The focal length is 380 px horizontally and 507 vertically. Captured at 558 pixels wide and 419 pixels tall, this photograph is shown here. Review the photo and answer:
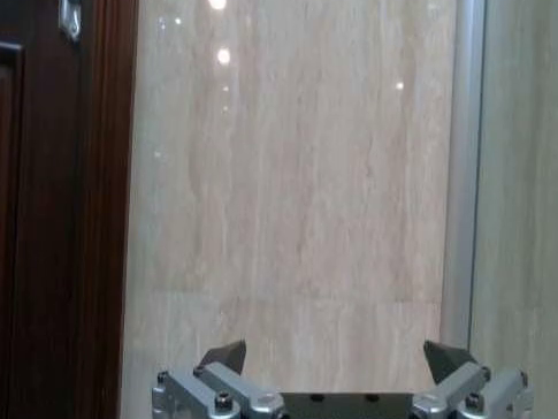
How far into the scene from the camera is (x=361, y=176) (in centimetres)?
58.2

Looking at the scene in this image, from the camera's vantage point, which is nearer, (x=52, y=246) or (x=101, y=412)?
(x=101, y=412)

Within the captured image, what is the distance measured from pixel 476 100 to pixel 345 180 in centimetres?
23.8

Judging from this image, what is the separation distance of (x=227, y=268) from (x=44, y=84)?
0.368m

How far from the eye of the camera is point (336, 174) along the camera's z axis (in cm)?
57.7

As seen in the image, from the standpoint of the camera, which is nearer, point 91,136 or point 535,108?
point 91,136

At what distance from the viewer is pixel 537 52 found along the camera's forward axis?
0.624 meters

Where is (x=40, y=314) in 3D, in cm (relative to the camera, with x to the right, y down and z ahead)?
(-37.4, 12.5, 61.3)

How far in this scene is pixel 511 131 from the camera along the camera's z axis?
2.036 ft

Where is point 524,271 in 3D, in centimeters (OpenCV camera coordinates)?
(43.1, 8.0, 60.0)

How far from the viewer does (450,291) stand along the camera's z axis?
1.880 feet

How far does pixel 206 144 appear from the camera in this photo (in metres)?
0.554

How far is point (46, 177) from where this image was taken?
2.027ft

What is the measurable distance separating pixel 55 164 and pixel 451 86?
2.150 feet

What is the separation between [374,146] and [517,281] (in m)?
0.315

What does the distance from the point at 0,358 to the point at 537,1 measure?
39.74 inches

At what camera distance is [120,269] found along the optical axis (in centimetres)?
51.5

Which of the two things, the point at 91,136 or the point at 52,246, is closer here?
the point at 91,136

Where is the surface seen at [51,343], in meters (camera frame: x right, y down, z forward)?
(-0.359, 0.160, 0.613)

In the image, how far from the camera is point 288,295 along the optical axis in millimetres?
562

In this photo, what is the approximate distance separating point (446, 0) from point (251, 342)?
53.4cm
